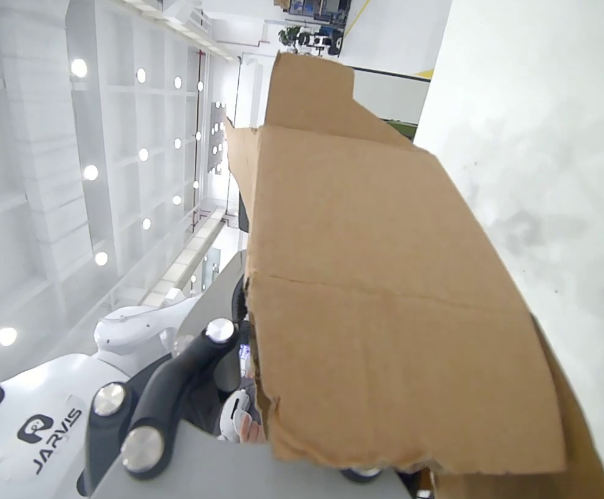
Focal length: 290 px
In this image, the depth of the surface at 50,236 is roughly 382 cm.
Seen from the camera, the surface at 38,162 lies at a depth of 356 cm.
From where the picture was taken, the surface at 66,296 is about 414 cm away.
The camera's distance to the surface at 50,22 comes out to 333 cm.
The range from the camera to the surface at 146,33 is 512 cm.
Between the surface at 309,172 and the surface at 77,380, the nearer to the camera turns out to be the surface at 309,172.
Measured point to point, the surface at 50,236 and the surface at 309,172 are 533 cm apart.
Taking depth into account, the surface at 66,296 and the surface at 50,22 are 404 cm apart.
